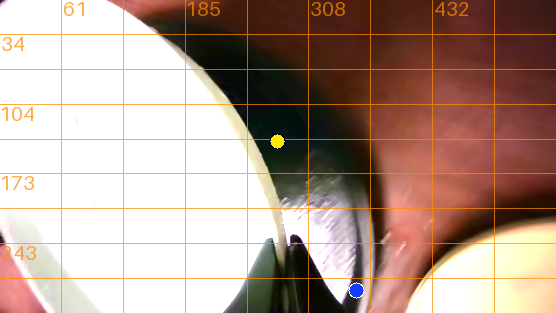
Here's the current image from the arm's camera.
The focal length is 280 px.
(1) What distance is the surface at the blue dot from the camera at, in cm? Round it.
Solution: 21
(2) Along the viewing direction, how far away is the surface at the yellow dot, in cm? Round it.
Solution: 21
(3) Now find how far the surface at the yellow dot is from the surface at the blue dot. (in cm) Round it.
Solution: 13
